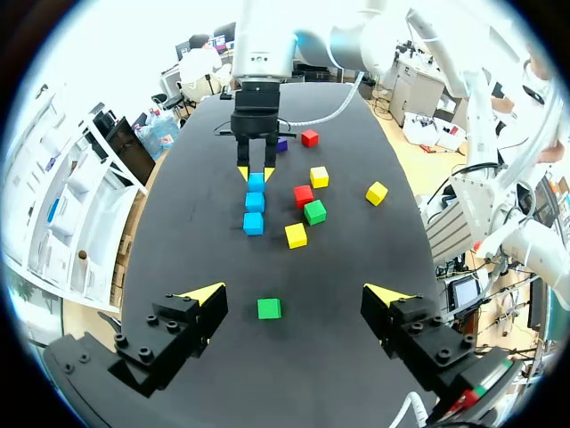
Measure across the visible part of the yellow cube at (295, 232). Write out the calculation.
Real size ≈ 3.6 cm
Edge pixels: (293, 225), (299, 246)
Size in the image = √((299 − 293)² + (246 − 225)²) = 22 px
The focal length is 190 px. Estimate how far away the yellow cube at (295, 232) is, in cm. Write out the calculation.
Depth = focal length × real size / size in the image = 190 × 3.6 / 22 = 31.1 cm
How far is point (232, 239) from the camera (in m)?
0.343
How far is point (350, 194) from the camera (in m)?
0.375
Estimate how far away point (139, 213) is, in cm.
133.0
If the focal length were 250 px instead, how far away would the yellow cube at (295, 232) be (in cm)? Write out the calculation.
Depth = focal length × real size / size in the image = 250 × 3.6 / 22 = 40.9 cm
